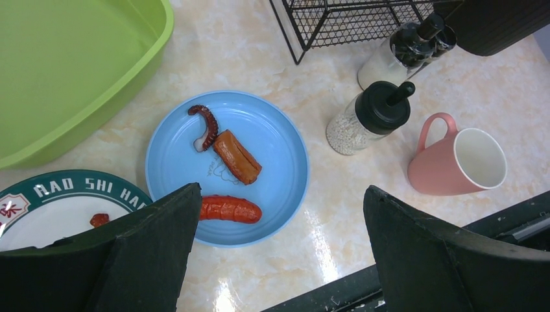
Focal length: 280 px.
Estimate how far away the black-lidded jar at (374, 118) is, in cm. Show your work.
True span ≈ 5.9 cm
Opposite edges: (358, 95), (386, 135)
Span in pixels = sqrt((386 - 358)^2 + (135 - 95)^2) = 49 px
Depth = focal length * true span / span in pixels = 280 * 5.9 / 49 = 33.7 cm
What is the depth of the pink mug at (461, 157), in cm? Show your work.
True span ≈ 9.3 cm
Opposite edges: (448, 195), (472, 128)
Span in pixels = sqrt((472 - 448)^2 + (195 - 128)^2) = 71 px
Depth = focal length * true span / span in pixels = 280 * 9.3 / 71 = 36.7 cm
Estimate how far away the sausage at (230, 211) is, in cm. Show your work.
True span ≈ 2.7 cm
Opposite edges: (230, 220), (232, 196)
Span in pixels = sqrt((232 - 230)^2 + (220 - 196)^2) = 24 px
Depth = focal length * true span / span in pixels = 280 * 2.7 / 24 = 31.5 cm
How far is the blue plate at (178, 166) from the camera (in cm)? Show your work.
True span ≈ 19.8 cm
Opposite edges: (170, 112), (288, 221)
Span in pixels = sqrt((288 - 170)^2 + (221 - 112)^2) = 161 px
Depth = focal length * true span / span in pixels = 280 * 19.8 / 161 = 34.4 cm
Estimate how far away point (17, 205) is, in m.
0.285
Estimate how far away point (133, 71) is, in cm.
29.0
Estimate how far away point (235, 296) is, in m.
0.326
